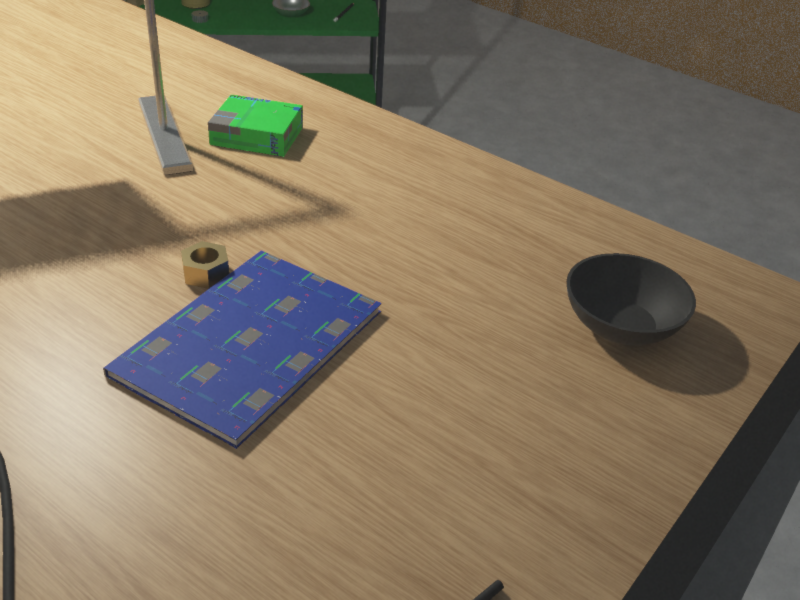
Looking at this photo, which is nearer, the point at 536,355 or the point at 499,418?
the point at 499,418

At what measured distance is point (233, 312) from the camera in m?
0.77

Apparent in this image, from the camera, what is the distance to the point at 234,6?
240.9 cm

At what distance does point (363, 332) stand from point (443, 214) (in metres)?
0.20

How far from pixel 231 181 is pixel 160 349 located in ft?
0.89

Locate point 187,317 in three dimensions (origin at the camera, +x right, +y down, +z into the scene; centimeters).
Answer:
(-17.4, 1.4, 76.1)

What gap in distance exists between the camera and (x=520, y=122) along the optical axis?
2929 mm

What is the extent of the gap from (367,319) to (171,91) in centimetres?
47.5

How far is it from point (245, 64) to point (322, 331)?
1.751 feet

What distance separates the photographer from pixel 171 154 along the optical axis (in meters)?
0.96

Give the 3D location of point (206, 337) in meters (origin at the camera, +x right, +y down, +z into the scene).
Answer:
(-0.155, 0.030, 0.743)

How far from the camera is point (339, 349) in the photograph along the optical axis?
0.75 m

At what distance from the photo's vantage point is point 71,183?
0.93m

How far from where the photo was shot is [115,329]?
760 millimetres

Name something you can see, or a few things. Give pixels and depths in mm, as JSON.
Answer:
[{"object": "bowl", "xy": [629, 298], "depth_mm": 820}, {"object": "book", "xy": [244, 346], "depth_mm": 737}]

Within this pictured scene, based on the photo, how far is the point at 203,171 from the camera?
3.146ft

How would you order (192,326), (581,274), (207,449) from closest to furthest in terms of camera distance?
(207,449)
(192,326)
(581,274)
